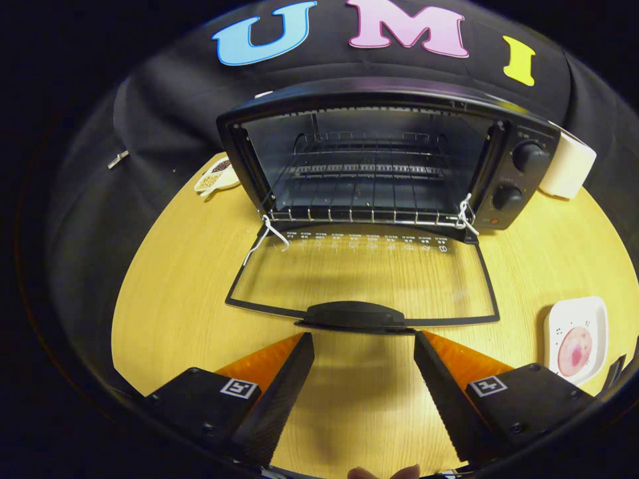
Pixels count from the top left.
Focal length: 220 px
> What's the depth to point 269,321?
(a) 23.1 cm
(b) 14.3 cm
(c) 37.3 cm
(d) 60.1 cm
a
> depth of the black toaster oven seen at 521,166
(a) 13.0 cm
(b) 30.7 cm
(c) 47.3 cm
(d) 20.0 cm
a
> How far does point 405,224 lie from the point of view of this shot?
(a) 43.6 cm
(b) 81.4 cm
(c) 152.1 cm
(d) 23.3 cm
d
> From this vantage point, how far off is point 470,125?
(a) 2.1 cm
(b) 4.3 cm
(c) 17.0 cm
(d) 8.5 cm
c
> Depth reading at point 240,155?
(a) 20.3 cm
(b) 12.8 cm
a
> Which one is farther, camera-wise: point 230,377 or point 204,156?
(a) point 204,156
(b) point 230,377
a
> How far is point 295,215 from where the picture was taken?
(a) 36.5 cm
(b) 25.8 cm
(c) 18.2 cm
b
